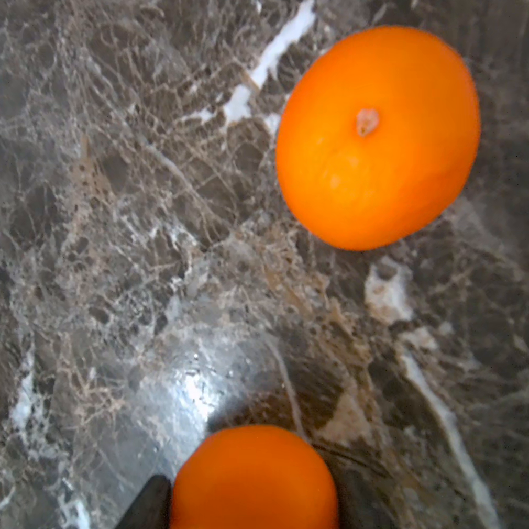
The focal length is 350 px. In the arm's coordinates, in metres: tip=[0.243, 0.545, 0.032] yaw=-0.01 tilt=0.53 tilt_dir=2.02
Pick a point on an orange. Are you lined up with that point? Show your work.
Orange: pixel (253, 518)
Where the gripper would land: (251, 492)
Offset right in the image ~ 0.005 m
Offset up in the image ~ 0.005 m, ignoring height (the point only appears below the landing spot because of the viewpoint)
Image right, in the arm's axes = (cos(yaw), sin(yaw)) = (cos(-0.01), sin(-0.01)) = (1.000, -0.010)
Image up, in the arm's axes = (-sin(yaw), cos(yaw)) = (0.010, 1.000)
Move = offset right * image right + offset up * image up = 0.005 * (1.000, -0.010) + 0.005 * (0.010, 1.000) = (0.005, 0.005) m
New position = tip + move = (0.243, 0.545) + (0.005, 0.005) = (0.248, 0.550) m
Length of the move = sqrt(0.005**2 + 0.005**2) = 0.007 m
Lined up (within 0.02 m)? 0.007 < 0.02, so yes
